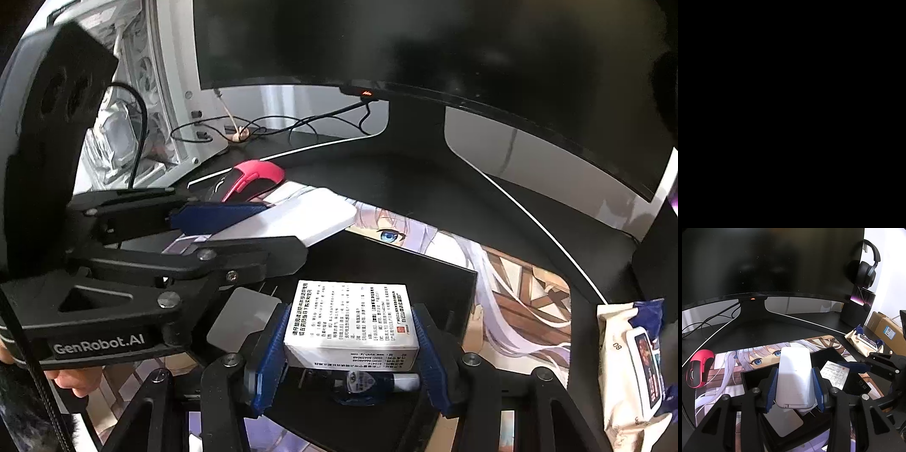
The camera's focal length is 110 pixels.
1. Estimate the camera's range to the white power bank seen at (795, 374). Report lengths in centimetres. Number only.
11.1
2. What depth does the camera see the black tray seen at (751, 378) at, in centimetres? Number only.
14.4
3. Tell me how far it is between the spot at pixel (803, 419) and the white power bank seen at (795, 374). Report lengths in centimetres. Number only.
10.7
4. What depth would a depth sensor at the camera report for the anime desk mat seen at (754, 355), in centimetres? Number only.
25.2
